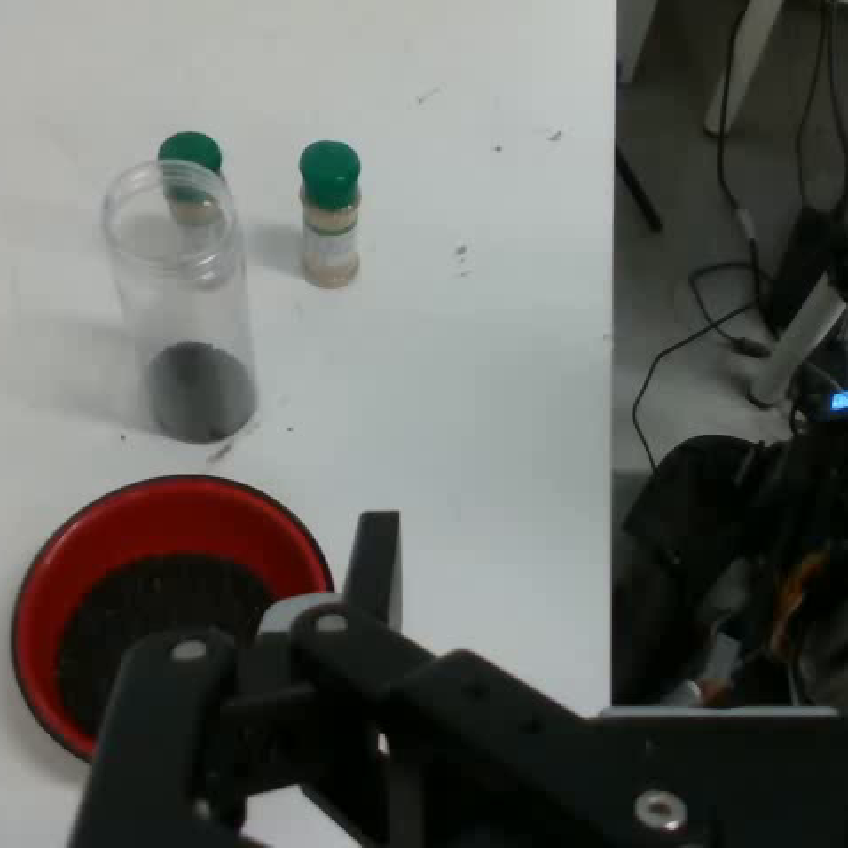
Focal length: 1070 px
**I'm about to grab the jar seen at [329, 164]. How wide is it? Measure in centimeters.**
roughly 3.2 centimeters

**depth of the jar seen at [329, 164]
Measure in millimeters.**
Its depth is about 630 millimeters.

